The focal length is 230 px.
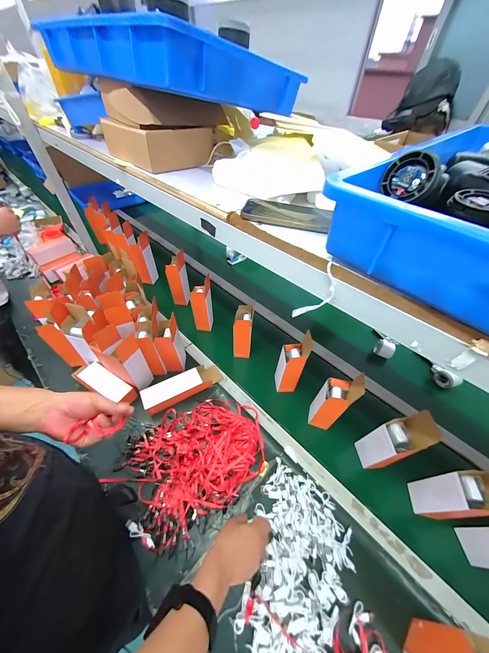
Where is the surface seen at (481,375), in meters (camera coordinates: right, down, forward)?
(0.235, 0.049, 0.226)

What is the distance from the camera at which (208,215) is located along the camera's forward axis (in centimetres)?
40.1

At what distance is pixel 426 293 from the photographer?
0.714ft

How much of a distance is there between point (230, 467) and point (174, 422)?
20.7 cm

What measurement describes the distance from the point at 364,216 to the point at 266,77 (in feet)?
1.36

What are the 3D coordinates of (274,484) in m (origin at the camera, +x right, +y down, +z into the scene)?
(0.074, 0.391, 0.566)

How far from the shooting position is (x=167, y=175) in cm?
48.5

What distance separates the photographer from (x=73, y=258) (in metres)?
1.06

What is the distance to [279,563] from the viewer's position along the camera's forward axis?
1.522ft

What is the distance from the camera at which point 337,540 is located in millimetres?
504

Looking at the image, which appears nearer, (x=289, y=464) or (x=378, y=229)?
(x=378, y=229)

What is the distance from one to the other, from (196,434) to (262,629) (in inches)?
14.47

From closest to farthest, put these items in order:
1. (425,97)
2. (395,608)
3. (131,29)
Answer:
1. (131,29)
2. (395,608)
3. (425,97)

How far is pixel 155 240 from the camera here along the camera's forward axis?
135.6 cm

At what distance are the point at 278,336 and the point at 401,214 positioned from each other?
736mm

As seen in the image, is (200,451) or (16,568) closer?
(16,568)

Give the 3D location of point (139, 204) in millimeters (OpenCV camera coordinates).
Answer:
(-751, -866, 1627)

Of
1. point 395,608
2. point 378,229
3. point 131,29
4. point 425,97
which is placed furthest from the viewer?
point 425,97

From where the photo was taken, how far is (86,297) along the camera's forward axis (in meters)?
0.72

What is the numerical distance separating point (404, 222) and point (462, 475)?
0.56 metres

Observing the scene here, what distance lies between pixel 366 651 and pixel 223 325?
2.636ft

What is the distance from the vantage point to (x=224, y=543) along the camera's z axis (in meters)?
0.42
